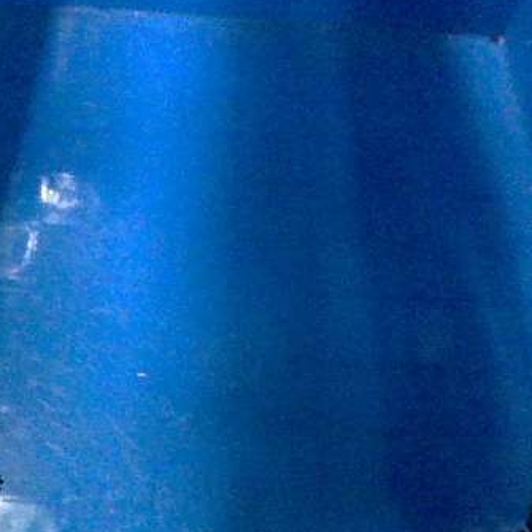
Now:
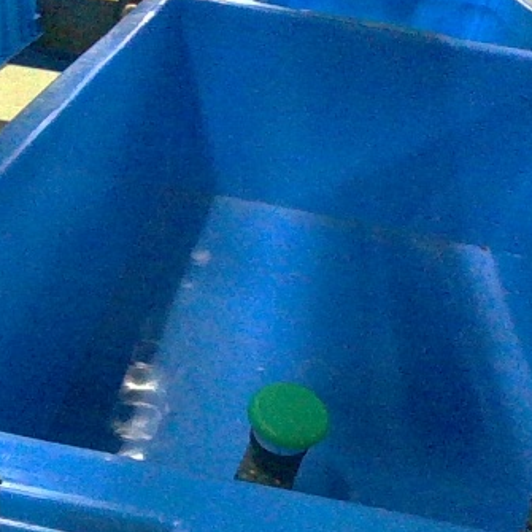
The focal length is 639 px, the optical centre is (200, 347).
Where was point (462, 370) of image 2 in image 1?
[471, 302]
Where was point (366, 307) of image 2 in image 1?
[313, 201]
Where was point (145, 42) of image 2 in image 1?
out of view
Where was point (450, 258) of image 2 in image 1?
[438, 65]
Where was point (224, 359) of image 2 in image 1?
[89, 366]
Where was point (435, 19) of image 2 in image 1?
out of view
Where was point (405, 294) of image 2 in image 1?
[375, 160]
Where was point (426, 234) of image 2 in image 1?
[401, 27]
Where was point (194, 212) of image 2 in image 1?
[18, 55]
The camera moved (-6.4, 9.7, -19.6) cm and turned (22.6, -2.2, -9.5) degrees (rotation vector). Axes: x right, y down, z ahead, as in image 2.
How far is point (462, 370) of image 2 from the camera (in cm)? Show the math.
Match in image 1: (471, 302)
Lens distortion: small
Without the rotation = (471, 302) rotated by (-22.6, 2.2, 9.5) degrees = (502, 615)
Parallax in y = 615 - 370 = 245 px
Pixels from centre = 615 - 347 = 268 px
Depth = (focal length · move down - pixels from centre · move ahead) / parallax = (639 · 9.7 - 268 · (-19.6)) / 245 = (6198.3 - (-5252.8)) / 245 = 11451.1 / 245 = 46.7 cm
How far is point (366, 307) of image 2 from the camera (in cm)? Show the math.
Match in image 1: (313, 201)
Lens distortion: small
Without the rotation = (313, 201) rotated by (-22.6, 2.2, 9.5) degrees = (340, 478)
Parallax in y = 478 - 307 = 171 px
Pixels from centre = 478 - 347 = 131 px
Depth = (focal length · move down - pixels from centre · move ahead) / parallax = (639 · 9.7 - 131 · (-19.6)) / 171 = (6198.3 - (-2567.6)) / 171 = 8765.9 / 171 = 51.3 cm
